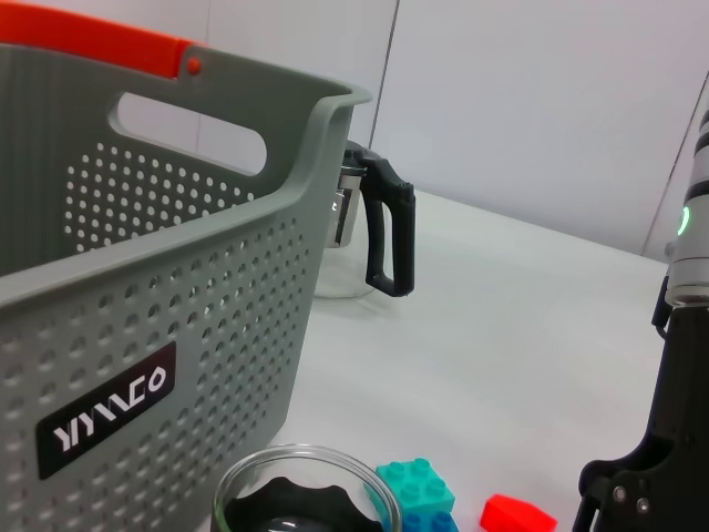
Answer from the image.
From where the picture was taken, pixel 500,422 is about 0.444 metres away.
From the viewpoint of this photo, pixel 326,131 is 0.278 metres away.
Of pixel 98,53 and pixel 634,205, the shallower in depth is pixel 98,53.
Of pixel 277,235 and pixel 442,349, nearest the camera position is pixel 277,235.
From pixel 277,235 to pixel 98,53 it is 0.208 metres.
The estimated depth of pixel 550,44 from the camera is 0.857 metres.
